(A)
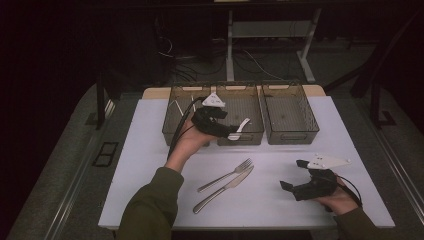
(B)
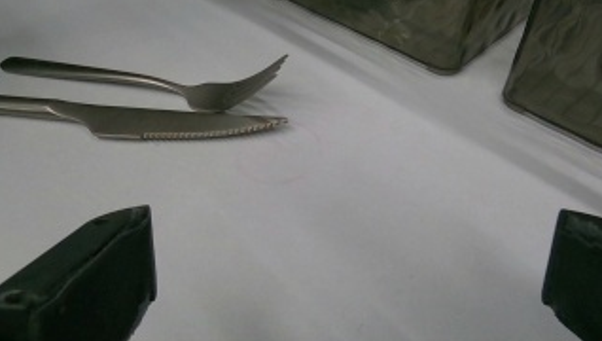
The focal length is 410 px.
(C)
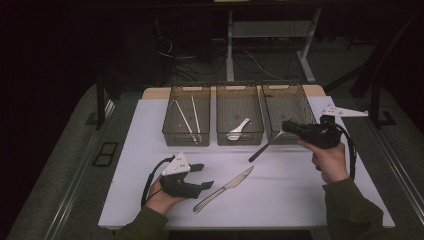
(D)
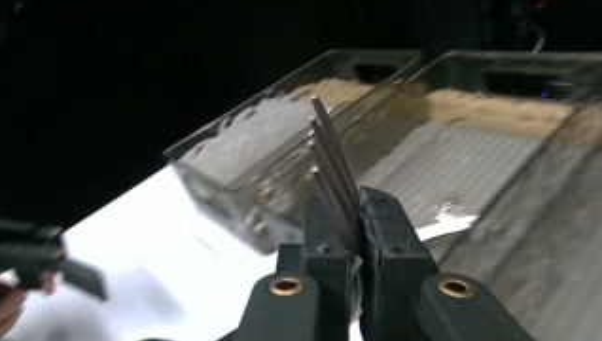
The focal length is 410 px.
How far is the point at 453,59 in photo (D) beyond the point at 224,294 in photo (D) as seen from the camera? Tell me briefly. The point at 453,59 in photo (D) sits 63 mm further back.
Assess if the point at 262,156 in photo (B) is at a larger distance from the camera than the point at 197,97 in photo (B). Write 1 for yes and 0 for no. 0
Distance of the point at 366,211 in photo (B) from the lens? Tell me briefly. It's roughly 163 mm from the lens.
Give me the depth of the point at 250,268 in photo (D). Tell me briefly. Around 365 mm.
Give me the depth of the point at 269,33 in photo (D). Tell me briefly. It's roughly 1276 mm from the lens.
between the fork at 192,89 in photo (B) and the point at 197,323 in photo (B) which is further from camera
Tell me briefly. The farther one is the fork at 192,89 in photo (B).
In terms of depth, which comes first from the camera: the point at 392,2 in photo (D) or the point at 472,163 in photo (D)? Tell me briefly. That's the point at 472,163 in photo (D).
